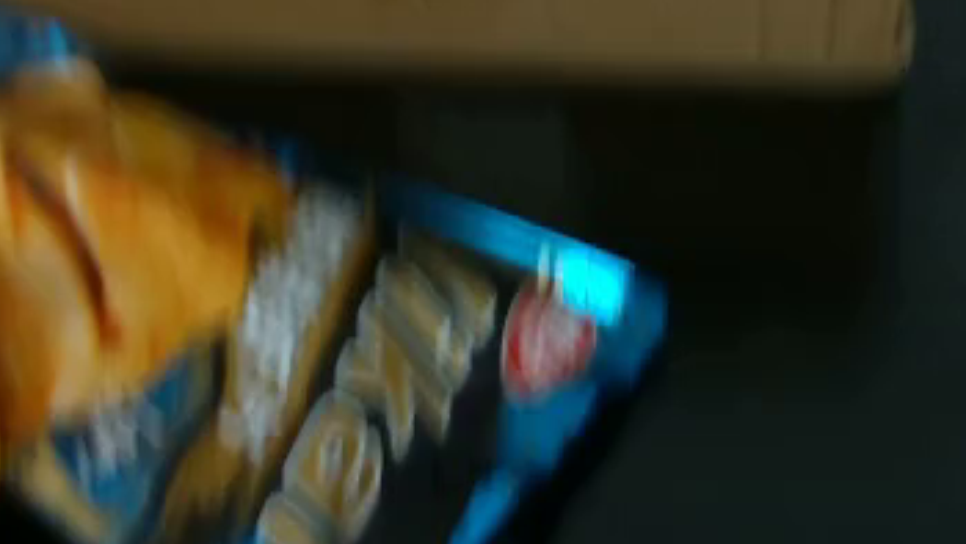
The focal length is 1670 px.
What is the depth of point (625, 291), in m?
0.448
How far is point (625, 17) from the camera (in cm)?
47.4
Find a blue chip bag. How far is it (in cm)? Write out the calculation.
Pixel: (302, 492)
Edges: (242, 312), (496, 532)
Size in the image = √((496 - 242)² + (532 - 312)²) = 336 px
Actual size ≈ 8.0 cm
Depth = focal length · actual size / size in the image = 1670 · 8.0 / 336 = 39.8 cm
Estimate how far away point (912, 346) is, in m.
0.456
